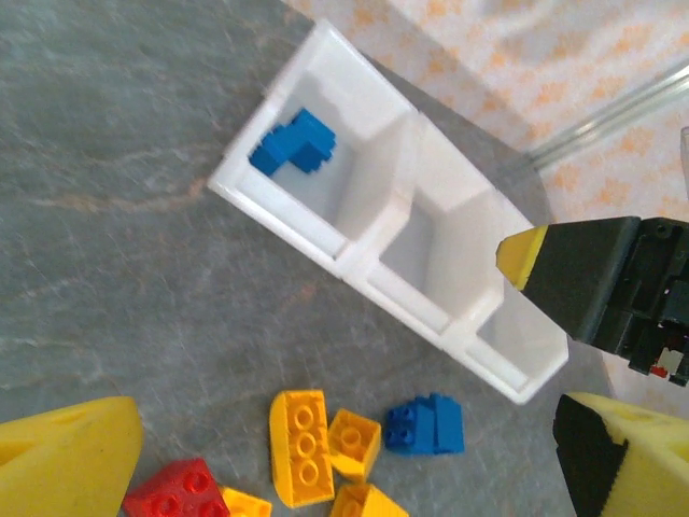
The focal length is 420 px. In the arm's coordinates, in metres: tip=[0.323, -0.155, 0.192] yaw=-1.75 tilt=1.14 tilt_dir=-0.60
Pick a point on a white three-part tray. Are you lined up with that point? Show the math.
White three-part tray: at (398, 215)
Going straight down, the gripper lands at: (113, 464)
Offset right in the picture ≈ 0.137 m
Offset up in the picture ≈ 0.170 m
Picture right, in the arm's axes = (cos(yaw), sin(yaw)) = (cos(-1.75), sin(-1.75)) = (-0.178, -0.984)
Picture up, in the arm's axes = (-sin(yaw), cos(yaw)) = (0.984, -0.178)
Move = offset right × picture right + offset up × picture up = 0.137 × (-0.178, -0.984) + 0.170 × (0.984, -0.178) = (0.143, -0.165) m
New position = tip + move = (0.323, -0.155) + (0.143, -0.165) = (0.466, -0.320) m
Length of the move = √(0.143² + (-0.165)²) = 0.218 m
Lined up (within 0.02 m)? 0.218 ≥ 0.02, so no
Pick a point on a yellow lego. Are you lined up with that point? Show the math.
Yellow lego: at (299, 452)
Going straight down, the gripper lands at: (113, 464)
Offset right in the picture ≈ 0.098 m
Offset up in the picture ≈ 0.010 m
Picture right, in the arm's axes = (cos(yaw), sin(yaw)) = (cos(-1.75), sin(-1.75)) = (-0.178, -0.984)
Picture up, in the arm's axes = (-sin(yaw), cos(yaw)) = (0.984, -0.178)
Move = offset right × picture right + offset up × picture up = 0.098 × (-0.178, -0.984) + 0.010 × (0.984, -0.178) = (-0.008, -0.098) m
New position = tip + move = (0.323, -0.155) + (-0.008, -0.098) = (0.315, -0.253) m
Length of the move = √((-0.008)² + (-0.098)²) = 0.098 m
Lined up (within 0.02 m)? 0.098 ≥ 0.02, so no
